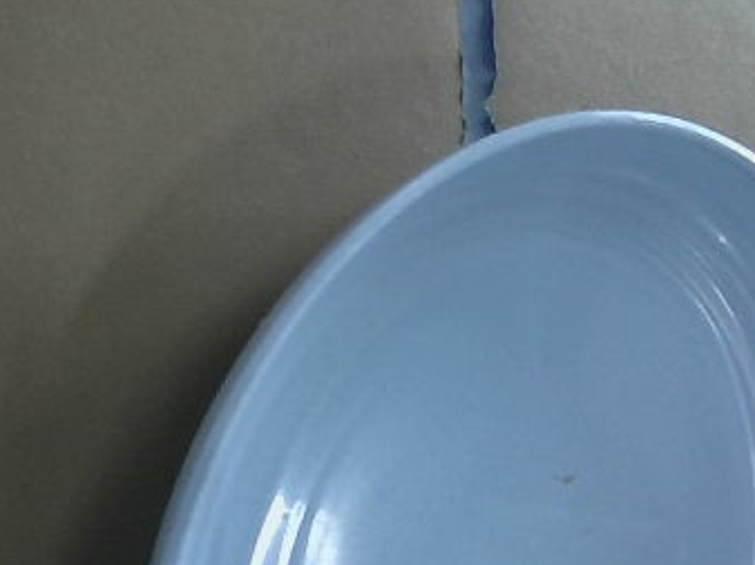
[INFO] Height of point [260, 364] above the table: 28 millimetres
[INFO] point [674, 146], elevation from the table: 23 millimetres
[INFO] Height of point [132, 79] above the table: 0 millimetres
